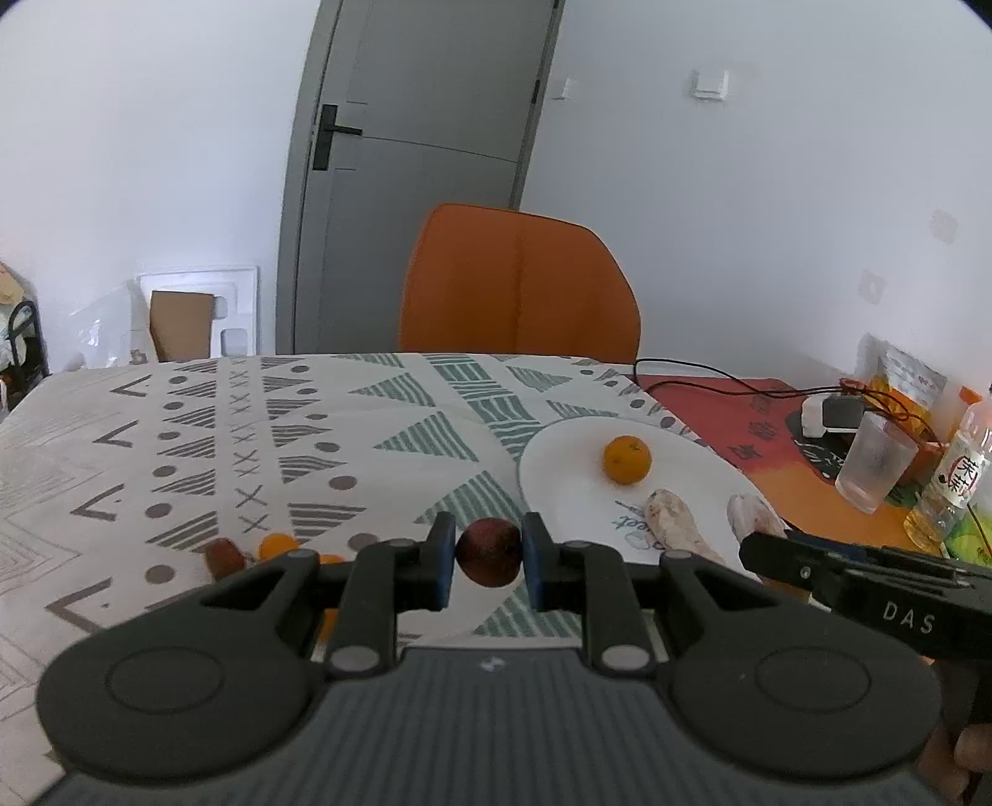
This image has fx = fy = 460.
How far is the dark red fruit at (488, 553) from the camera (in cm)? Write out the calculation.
Actual size ≈ 2.1 cm
Edge pixels: (486, 587), (492, 517)
Size in the image = √((492 - 486)² + (587 - 517)²) = 70 px
Depth = focal length × actual size / size in the image = 460 × 2.1 / 70 = 13.8 cm
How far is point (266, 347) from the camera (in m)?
1.525
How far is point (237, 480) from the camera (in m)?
0.266
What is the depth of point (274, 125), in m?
1.160
